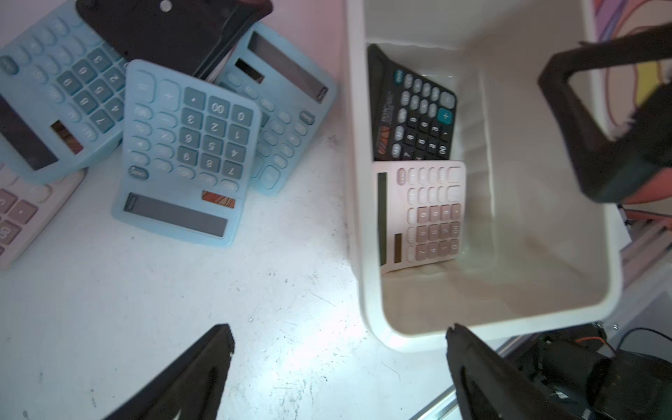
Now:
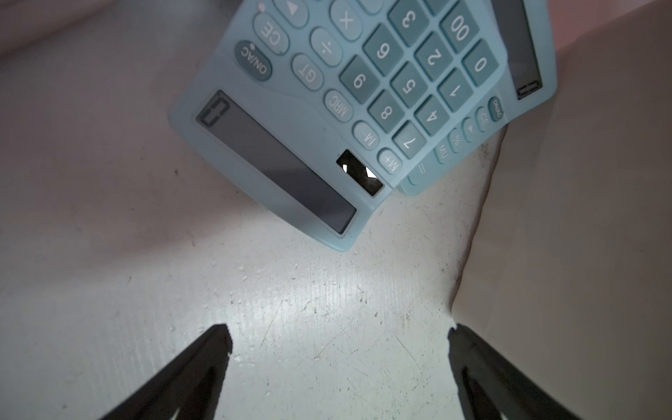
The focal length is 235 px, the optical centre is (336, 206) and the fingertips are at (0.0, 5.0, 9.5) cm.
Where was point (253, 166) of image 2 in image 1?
[160, 220]
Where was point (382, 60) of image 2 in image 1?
[191, 142]
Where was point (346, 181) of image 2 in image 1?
[212, 206]
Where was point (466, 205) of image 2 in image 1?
[333, 183]
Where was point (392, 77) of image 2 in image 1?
[202, 145]
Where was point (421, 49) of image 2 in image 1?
[207, 126]
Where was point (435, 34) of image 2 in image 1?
[209, 116]
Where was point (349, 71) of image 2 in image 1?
[180, 155]
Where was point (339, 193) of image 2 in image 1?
[212, 215]
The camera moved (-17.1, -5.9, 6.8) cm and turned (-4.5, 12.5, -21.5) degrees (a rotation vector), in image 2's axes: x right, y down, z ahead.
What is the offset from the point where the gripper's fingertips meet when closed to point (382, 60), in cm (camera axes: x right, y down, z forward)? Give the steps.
In image 1: (191, 142)
Lens distortion: small
Without the rotation = (191, 142) rotated by (4.5, -12.5, 21.5) degrees = (149, 38)
Disparity in x = 149 - 382 = -233 px
Pixels from centre = 149 - 336 = -187 px
Depth = (focal length * move right - pixels from centre * move ahead) / disparity = (235 * (-17.1) - (-187) * 6.8) / (-233) = (-4018.5 - (-1271.6)) / (-233) = -2746.9 / (-233) = 11.8 cm
Right of the camera: about 2.3 cm
Down from the camera: about -6.9 cm
From the fingertips = (right, down, depth) - fingertips = (2.3, -6.9, 11.8) - (0.0, 5.0, 9.5) = (2.3, -11.9, 2.3) cm
Is that point where the fingertips would close? no
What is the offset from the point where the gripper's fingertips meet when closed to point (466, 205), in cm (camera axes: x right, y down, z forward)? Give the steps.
In image 1: (333, 183)
Lens distortion: small
Without the rotation = (333, 183) rotated by (4.5, -12.5, 21.5) degrees = (294, 155)
Disparity in x = 294 - 466 = -172 px
Pixels from centre = 294 - 336 = -42 px
Depth = (focal length * move right - pixels from centre * move ahead) / disparity = (235 * (-17.1) - (-42) * 6.8) / (-172) = (-4018.5 - (-285.6)) / (-172) = -3732.9 / (-172) = 21.7 cm
Right of the camera = (x - centre x) * depth / focal length = (466 - 336) * 21.7 / 235 = 12.0 cm
Down from the camera = (y - centre y) * depth / focal length = (205 - 206) * 21.7 / 235 = -0.1 cm
From the fingertips = (right, down, depth) - fingertips = (12.0, -0.1, 21.7) - (0.0, 5.0, 9.5) = (12.0, -5.1, 12.2) cm
Is that point where the fingertips would close? no
